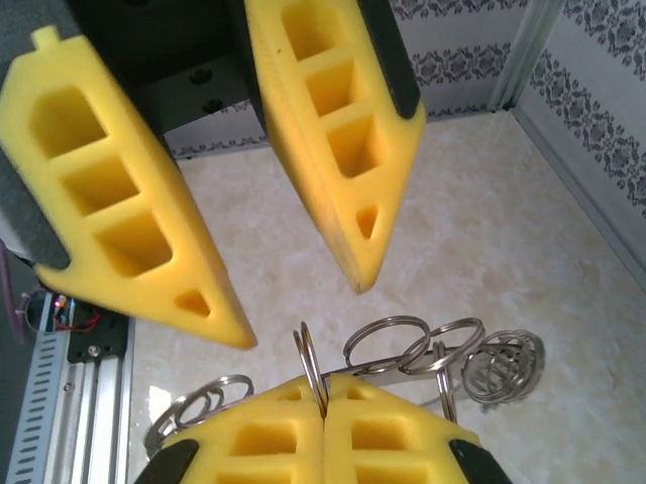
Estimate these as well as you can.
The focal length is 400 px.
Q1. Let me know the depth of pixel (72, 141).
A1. 73mm

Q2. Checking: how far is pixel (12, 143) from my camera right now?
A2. 64mm

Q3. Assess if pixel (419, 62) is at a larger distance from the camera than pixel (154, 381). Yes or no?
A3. yes

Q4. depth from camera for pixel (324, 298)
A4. 556mm

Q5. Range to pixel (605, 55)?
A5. 605mm

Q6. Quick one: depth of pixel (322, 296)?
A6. 558mm

